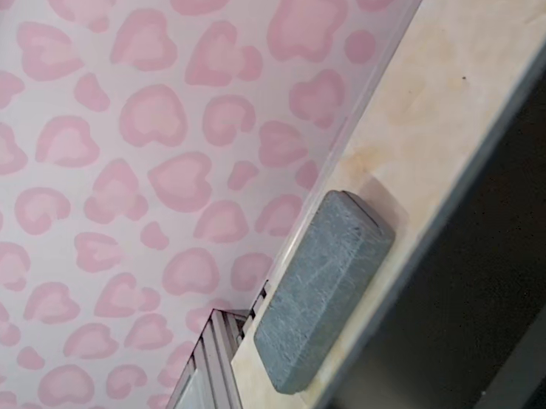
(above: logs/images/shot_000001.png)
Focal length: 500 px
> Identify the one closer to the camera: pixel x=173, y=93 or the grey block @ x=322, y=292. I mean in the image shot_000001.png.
The grey block @ x=322, y=292.
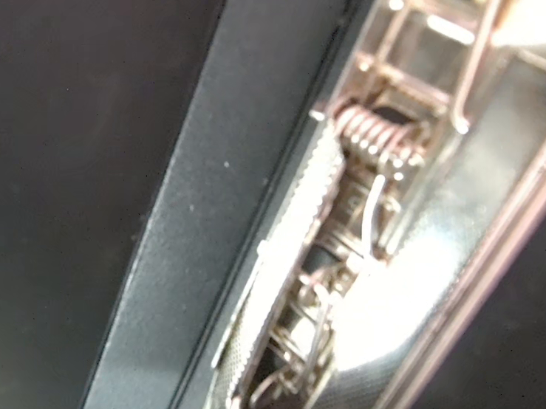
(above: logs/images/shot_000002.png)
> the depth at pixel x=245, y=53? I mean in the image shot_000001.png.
~50.5 cm.
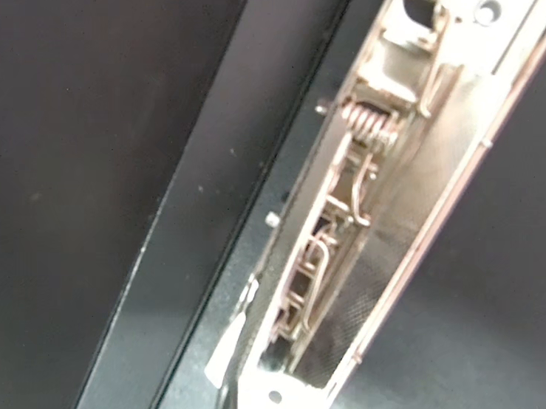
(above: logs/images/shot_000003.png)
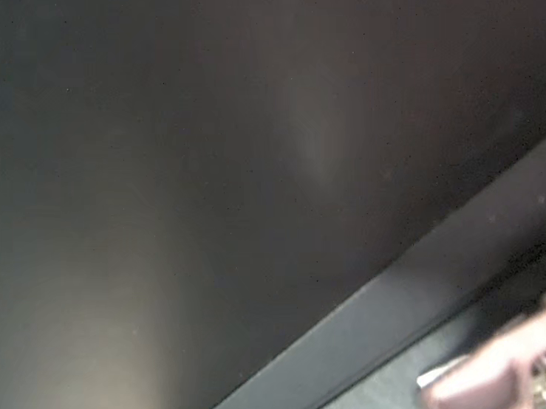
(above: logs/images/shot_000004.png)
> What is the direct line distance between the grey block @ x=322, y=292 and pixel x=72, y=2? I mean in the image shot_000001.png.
~33.2 cm.
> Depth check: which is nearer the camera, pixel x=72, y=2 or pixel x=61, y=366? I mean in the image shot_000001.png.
Pixel x=72, y=2.
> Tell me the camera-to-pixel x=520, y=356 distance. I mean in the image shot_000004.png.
~11.6 cm.
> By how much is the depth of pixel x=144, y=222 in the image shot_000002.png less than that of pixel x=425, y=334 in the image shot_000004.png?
3.5 cm.
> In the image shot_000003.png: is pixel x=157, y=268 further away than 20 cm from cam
No.
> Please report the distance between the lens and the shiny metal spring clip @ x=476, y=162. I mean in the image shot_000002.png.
~7.6 cm.
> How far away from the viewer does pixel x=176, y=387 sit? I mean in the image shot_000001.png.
~68.4 cm.
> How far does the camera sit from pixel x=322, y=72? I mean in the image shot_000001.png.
~53.9 cm.
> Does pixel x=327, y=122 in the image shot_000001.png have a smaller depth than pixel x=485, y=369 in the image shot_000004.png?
No.
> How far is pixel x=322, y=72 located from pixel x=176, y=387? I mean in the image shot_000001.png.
~43.8 cm.
